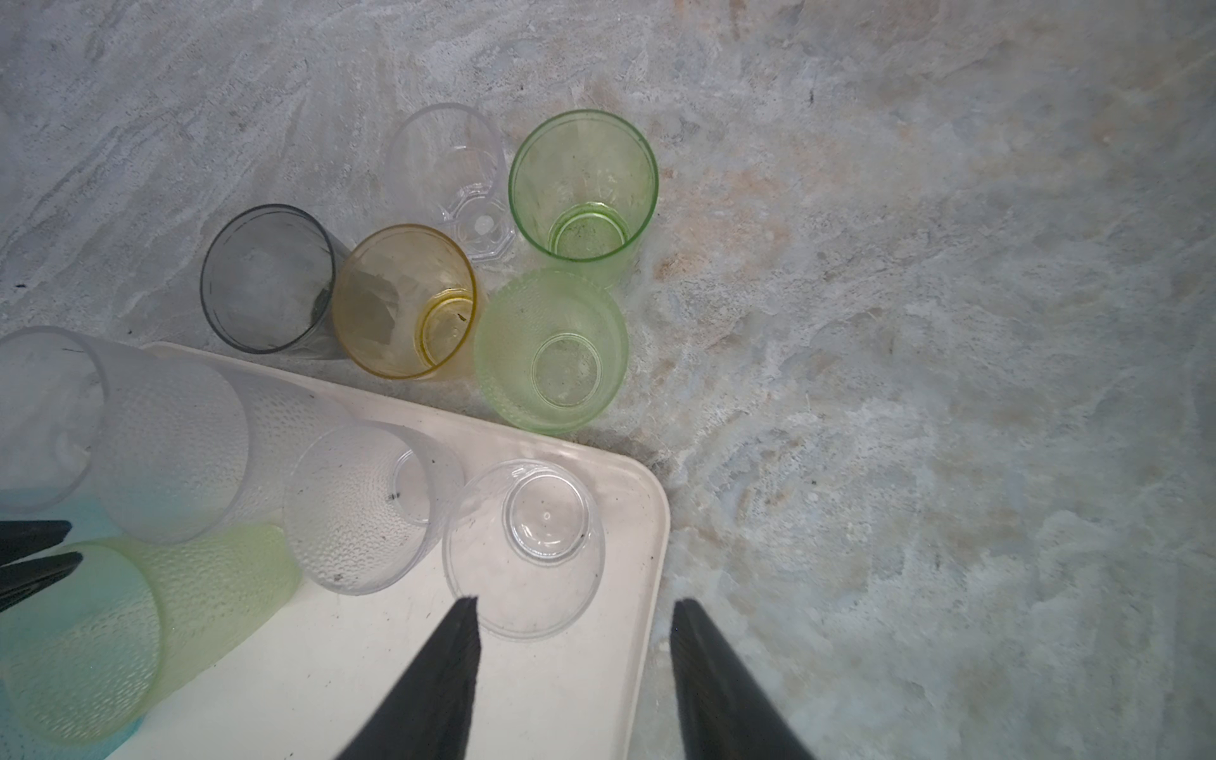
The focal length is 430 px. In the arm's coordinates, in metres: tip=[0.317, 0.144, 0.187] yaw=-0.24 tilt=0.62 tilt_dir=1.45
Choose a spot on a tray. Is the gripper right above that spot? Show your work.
Tray: pixel (285, 700)
Spot straight below the gripper: (595, 510)
Gap right in the picture ≈ -0.196 m
Gap up in the picture ≈ -0.112 m
Picture right, in the arm's axes = (cos(yaw), sin(yaw)) = (cos(-0.24), sin(-0.24)) = (0.971, -0.238)
Picture up, in the arm's axes = (-sin(yaw), cos(yaw)) = (0.238, 0.971)
Move = gap right * picture right + gap up * picture up = -0.196 * (0.971, -0.238) + (-0.112) * (0.238, 0.971) = (-0.217, -0.062) m
Goal = tip + move = (0.317, 0.144) + (-0.217, -0.062) = (0.100, 0.082) m
Distance to move = sqrt((-0.217)^2 + (-0.062)^2) = 0.226 m
Lined up (within 0.02 m)? 0.226 >= 0.02, so no
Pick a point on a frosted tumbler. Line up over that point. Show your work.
Frosted tumbler: pixel (111, 637)
Spot straight below the gripper: (595, 510)
Gap right in the picture ≈ -0.201 m
Gap up in the picture ≈ -0.038 m
Picture right, in the arm's axes = (cos(yaw), sin(yaw)) = (cos(-0.24), sin(-0.24)) = (0.971, -0.238)
Picture up, in the arm's axes = (-sin(yaw), cos(yaw)) = (0.238, 0.971)
Move = gap right * picture right + gap up * picture up = -0.201 * (0.971, -0.238) + (-0.038) * (0.238, 0.971) = (-0.204, 0.011) m
Goal = tip + move = (0.317, 0.144) + (-0.204, 0.011) = (0.113, 0.155) m
Distance to move = sqrt((-0.204)^2 + 0.011^2) = 0.204 m
Lined up to begin with (within 0.02 m)? 0.204 >= 0.02, so no
